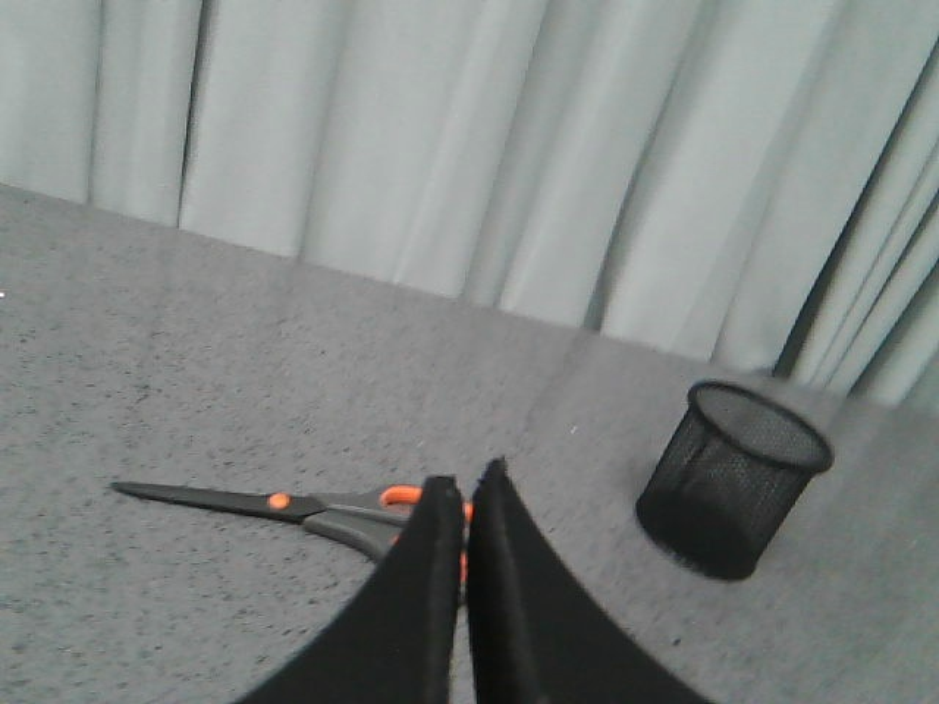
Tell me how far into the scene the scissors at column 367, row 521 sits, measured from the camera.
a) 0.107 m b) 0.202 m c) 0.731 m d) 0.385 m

d

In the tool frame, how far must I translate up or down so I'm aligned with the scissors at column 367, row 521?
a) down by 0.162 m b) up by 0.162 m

a

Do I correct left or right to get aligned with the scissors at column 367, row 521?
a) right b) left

b

